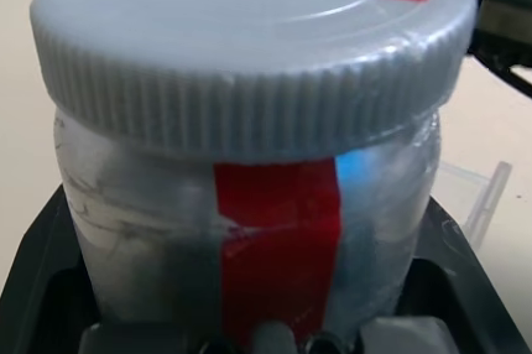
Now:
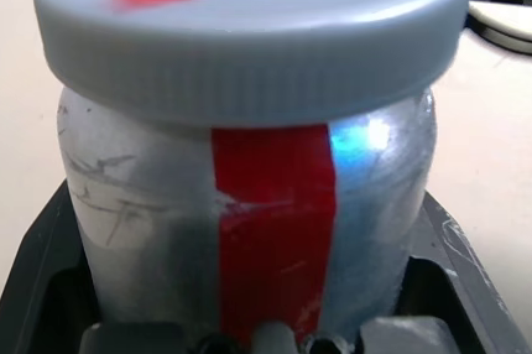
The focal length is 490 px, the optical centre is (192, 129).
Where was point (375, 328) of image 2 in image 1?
on the gripper
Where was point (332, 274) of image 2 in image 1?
on the gripper
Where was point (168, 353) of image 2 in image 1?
on the gripper
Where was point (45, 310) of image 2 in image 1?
on the gripper
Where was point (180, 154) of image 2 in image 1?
moved
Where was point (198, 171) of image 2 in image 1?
moved
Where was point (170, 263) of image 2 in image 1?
on the gripper
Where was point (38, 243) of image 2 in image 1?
on the gripper
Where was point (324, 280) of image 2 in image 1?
on the gripper
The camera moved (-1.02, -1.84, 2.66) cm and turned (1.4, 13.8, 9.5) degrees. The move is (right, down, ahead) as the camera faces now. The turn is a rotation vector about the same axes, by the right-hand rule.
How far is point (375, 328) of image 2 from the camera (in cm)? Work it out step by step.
In image 1: it moves with the camera, so can't triangulate
Depth by eye ≈ 6.2 cm
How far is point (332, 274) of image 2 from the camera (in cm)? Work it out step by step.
In image 1: it moves with the camera, so can't triangulate
Depth by eye ≈ 6.5 cm
